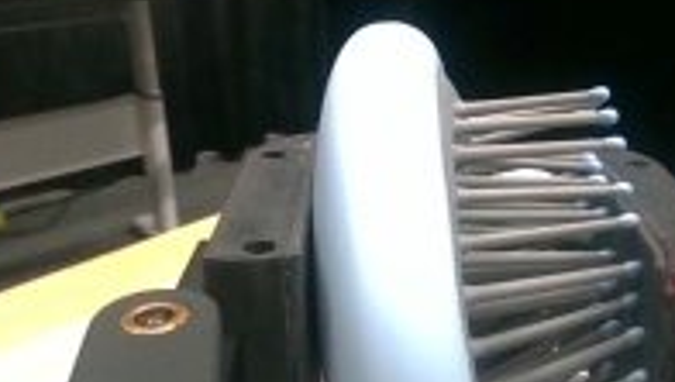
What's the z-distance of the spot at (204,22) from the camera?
approximately 230.9 cm
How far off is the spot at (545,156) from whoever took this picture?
approximately 10.6 cm
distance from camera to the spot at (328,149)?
approximately 9.2 cm
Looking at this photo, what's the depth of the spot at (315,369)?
approximately 9.0 cm
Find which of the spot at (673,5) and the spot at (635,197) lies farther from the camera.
the spot at (673,5)
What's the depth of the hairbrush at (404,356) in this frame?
approximately 7.7 cm
